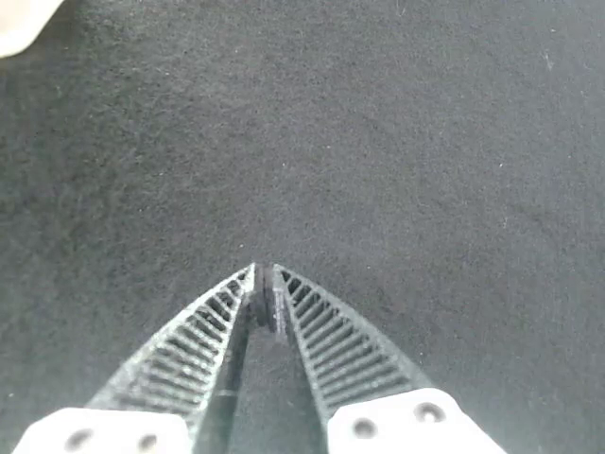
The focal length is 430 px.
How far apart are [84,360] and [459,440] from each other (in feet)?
0.419

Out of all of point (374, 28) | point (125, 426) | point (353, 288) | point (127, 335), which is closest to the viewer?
point (125, 426)

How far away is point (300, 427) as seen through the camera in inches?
6.38

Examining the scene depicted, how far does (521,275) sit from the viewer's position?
0.208 meters

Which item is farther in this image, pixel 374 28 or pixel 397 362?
pixel 374 28

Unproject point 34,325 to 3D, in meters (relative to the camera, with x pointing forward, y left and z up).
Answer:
(0.149, 0.091, -0.036)

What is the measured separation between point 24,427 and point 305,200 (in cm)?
13.0

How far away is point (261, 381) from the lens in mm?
163

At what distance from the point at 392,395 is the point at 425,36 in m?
0.209

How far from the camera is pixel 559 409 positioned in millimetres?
194

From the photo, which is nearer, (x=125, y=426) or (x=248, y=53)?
(x=125, y=426)

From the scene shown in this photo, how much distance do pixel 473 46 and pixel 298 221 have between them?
150 mm

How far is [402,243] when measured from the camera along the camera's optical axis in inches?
7.71

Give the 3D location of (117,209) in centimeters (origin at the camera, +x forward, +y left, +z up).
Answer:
(16.7, 6.9, 0.4)

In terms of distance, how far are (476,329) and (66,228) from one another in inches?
6.92

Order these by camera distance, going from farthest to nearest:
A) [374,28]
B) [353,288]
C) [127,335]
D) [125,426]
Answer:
[374,28], [353,288], [127,335], [125,426]

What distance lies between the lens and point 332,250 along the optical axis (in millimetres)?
186

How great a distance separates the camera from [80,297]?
0.155 metres

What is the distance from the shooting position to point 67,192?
0.164 meters

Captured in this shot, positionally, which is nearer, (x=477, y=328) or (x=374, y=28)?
(x=477, y=328)

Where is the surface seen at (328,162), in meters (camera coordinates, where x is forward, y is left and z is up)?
(0.198, -0.015, 0.027)

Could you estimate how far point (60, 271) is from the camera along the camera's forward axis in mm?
156

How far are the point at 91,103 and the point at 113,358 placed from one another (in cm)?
10.1
